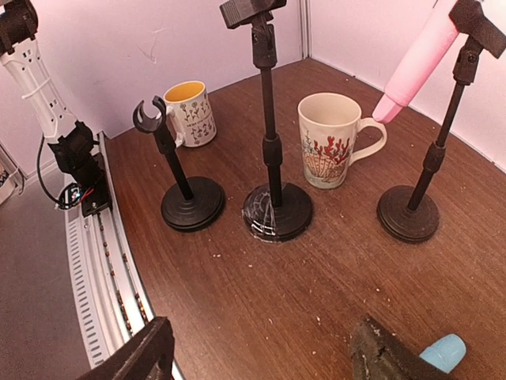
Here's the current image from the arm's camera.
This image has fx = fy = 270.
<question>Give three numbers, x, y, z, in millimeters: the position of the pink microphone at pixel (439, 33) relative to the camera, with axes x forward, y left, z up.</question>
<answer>(174, -165, 139)</answer>
